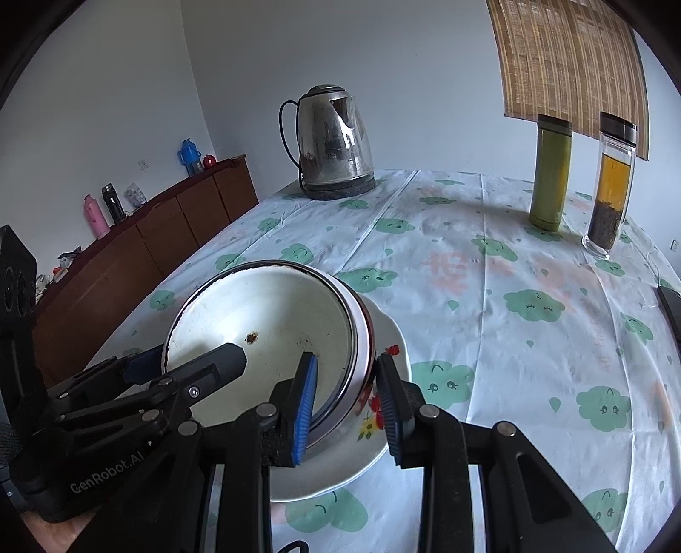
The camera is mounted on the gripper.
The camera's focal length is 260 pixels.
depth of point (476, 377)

17.7 centimeters.

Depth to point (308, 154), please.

I'd estimate 49.7 centimeters.

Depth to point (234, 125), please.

The depth is 187.6 centimeters.

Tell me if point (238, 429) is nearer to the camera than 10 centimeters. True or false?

true

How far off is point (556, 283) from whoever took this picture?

22.9 centimeters from the camera.

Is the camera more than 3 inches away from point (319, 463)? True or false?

true

